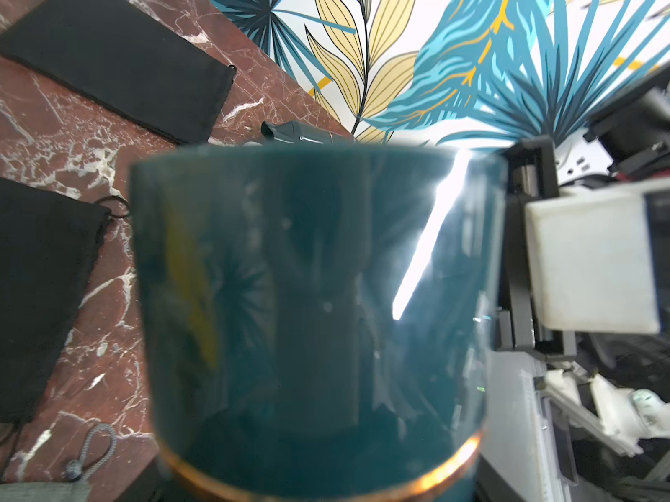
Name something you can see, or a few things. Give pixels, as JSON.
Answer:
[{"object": "teal hair dryer", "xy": [307, 304]}]

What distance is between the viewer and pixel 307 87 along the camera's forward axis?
2.349ft

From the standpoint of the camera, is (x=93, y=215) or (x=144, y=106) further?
(x=144, y=106)

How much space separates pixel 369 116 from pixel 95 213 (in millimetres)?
625

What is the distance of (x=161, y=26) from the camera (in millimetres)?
453

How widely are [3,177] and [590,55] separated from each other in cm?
89.4

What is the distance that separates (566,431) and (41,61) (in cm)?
119.2

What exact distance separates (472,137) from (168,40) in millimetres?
662

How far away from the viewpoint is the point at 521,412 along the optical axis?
649 millimetres

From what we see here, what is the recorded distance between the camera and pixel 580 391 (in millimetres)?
852

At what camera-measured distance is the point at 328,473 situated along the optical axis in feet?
0.181

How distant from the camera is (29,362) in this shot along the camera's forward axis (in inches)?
8.99

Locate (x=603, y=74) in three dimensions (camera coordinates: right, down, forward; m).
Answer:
(0.503, -0.312, 0.564)

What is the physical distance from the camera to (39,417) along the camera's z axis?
0.230 meters

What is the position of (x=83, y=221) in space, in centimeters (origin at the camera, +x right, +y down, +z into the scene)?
(-27.4, -3.0, 28.8)

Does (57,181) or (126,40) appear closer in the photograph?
(57,181)

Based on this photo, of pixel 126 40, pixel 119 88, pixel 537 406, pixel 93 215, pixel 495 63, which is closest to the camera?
pixel 93 215

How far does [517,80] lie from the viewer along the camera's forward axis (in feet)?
1.968
